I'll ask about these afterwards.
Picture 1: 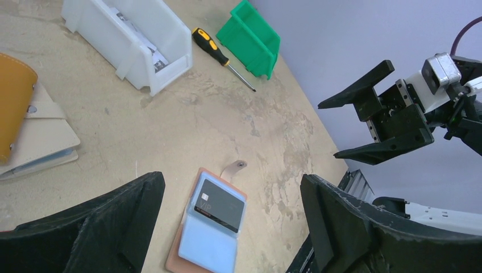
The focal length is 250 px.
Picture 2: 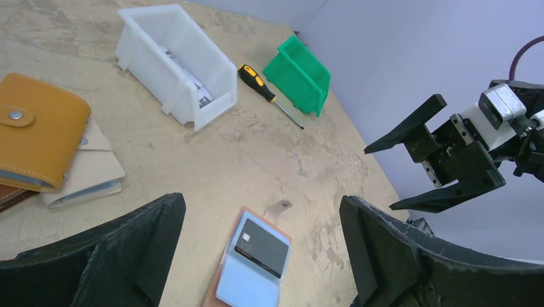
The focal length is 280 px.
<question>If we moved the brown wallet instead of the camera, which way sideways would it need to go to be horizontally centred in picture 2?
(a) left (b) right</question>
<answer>b</answer>
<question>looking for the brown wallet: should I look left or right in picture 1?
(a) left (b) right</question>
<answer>a</answer>
